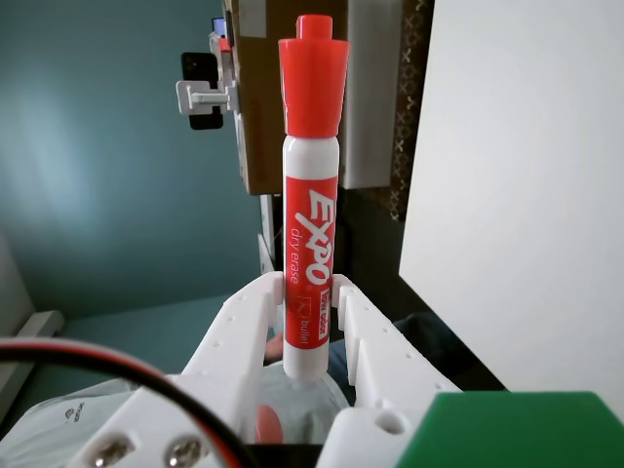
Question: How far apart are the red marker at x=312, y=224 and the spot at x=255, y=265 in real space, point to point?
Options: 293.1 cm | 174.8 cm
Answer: 293.1 cm

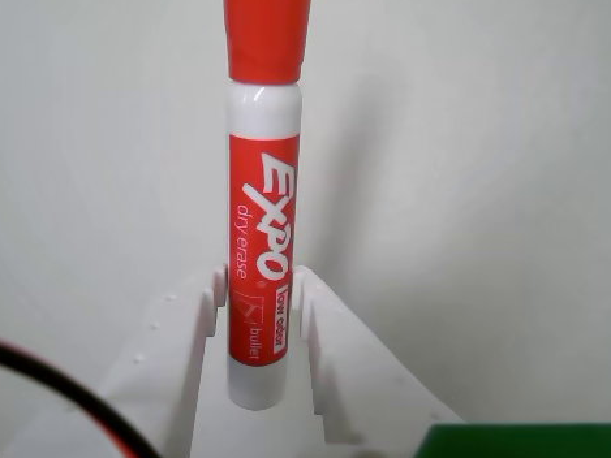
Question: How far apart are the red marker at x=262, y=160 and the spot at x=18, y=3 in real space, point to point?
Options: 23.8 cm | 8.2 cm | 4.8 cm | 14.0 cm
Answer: 14.0 cm

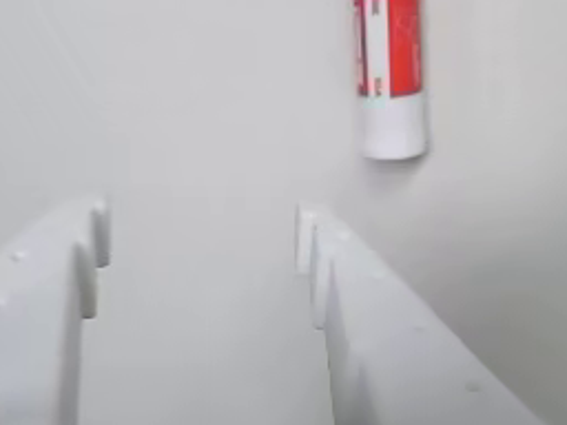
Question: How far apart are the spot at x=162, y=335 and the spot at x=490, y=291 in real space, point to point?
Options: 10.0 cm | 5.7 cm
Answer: 10.0 cm

